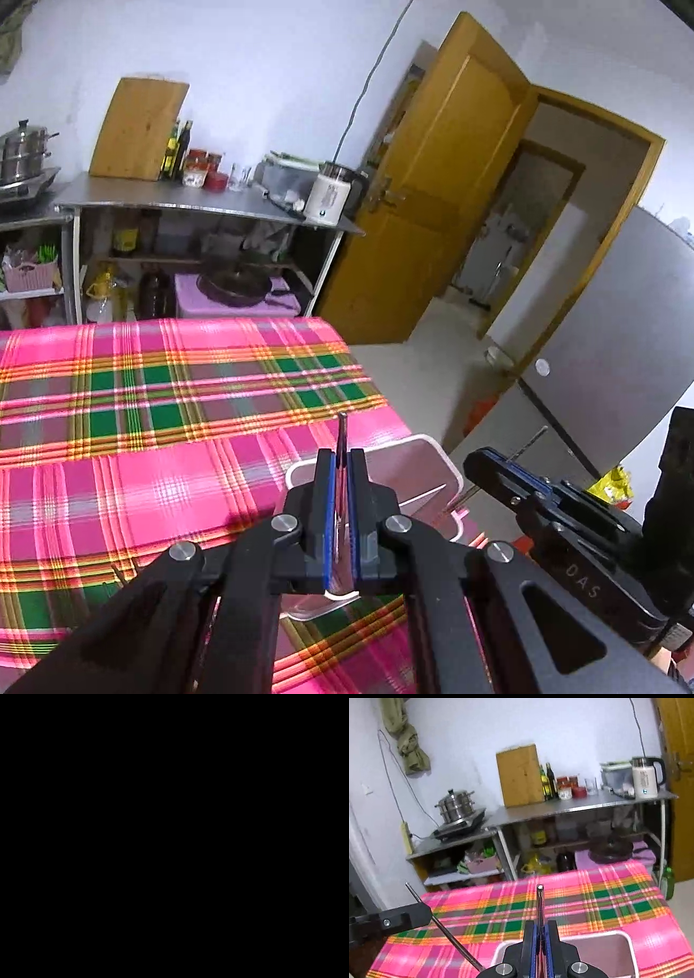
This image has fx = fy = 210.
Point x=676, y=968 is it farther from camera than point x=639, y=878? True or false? false
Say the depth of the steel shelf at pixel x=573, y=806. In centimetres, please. 117.4 cm
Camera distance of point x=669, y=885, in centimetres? 113.8 cm
